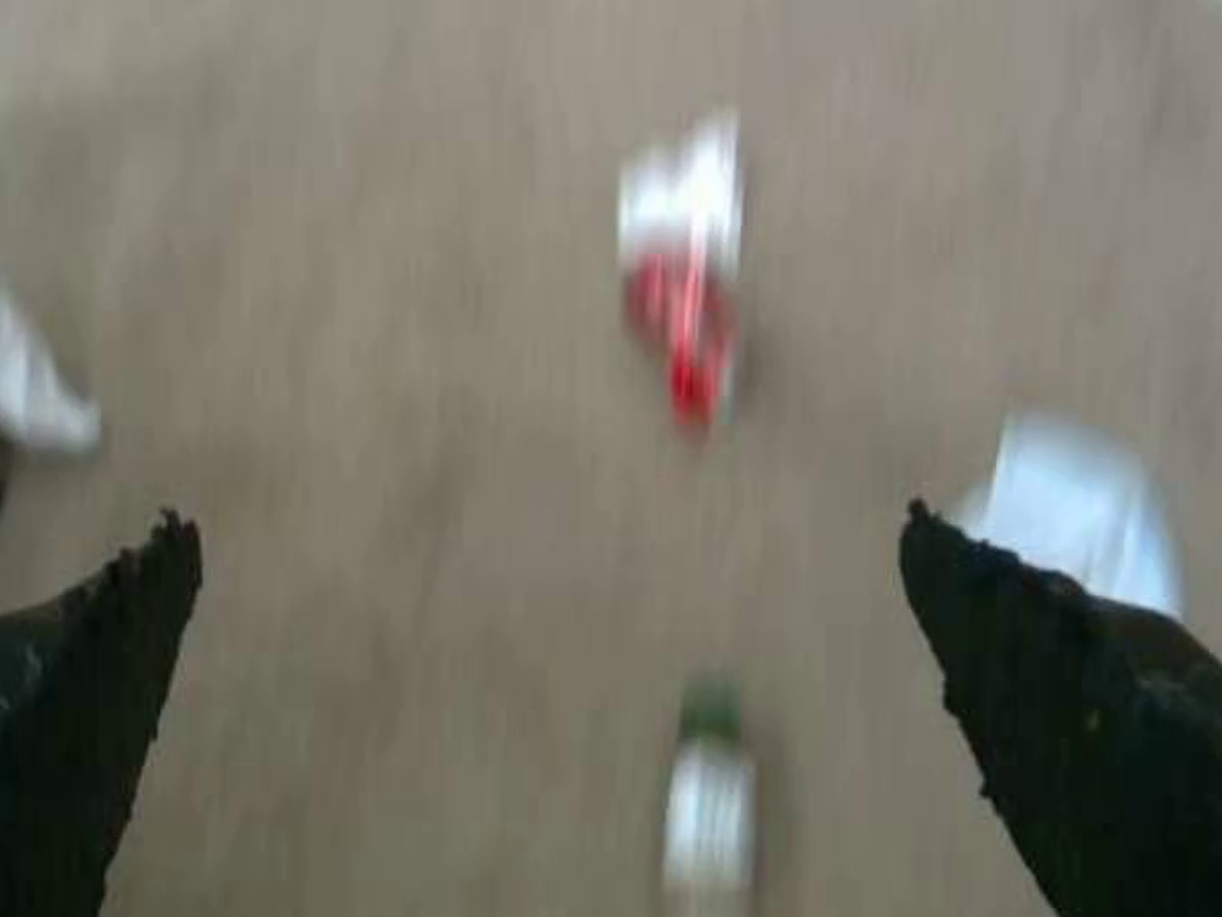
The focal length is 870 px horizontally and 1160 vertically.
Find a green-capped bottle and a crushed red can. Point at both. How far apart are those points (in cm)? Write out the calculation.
Green-capped bottle: pixel (713, 836), depth ≈ 50.0 cm
Crushed red can: pixel (690, 313), depth ≈ 64.4 cm
Gap in the image plane ≈ 25.7 cm
Depth gap = 64.4 - 50.0 = 14.4 cm
Total distance = sqrt(gap in the image plane^2 + depth gap^2) = sqrt(25.7^2 + 14.4^2) = 29.5 cm
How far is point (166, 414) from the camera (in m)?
0.891
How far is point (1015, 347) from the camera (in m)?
0.599
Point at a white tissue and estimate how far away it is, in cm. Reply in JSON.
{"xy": [1080, 510], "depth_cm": 52.9}
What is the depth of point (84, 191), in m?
1.126
